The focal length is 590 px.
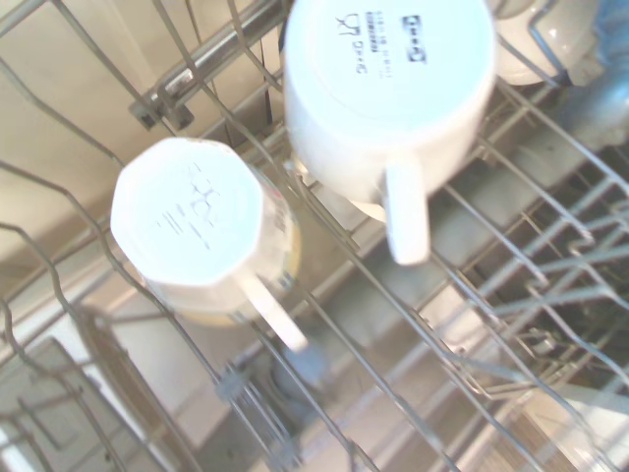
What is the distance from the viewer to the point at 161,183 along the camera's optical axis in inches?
9.03

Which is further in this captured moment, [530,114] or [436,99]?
[530,114]

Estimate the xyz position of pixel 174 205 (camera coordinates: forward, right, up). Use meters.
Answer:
(0.228, -0.057, 0.013)

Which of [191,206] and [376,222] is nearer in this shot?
[191,206]

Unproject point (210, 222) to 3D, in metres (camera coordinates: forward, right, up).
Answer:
(0.228, -0.043, 0.007)

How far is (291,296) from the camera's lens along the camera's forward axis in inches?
12.32

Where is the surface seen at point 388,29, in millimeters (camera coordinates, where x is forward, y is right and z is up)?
(238, 26, 85)

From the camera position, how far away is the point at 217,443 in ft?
1.08

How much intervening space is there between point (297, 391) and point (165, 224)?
5.03 inches

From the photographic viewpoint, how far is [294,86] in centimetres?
23.8

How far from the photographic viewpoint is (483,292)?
298 millimetres

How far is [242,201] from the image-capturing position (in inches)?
9.02

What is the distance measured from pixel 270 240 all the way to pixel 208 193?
3.5 cm

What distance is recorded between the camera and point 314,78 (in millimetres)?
235

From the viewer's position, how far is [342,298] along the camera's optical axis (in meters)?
0.32

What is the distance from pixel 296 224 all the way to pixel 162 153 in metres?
0.08

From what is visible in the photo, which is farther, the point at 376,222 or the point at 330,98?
the point at 376,222

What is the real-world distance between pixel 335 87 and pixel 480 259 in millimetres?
143

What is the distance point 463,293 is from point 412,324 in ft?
0.14

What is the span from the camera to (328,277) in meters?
0.32

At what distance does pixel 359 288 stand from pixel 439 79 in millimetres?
123
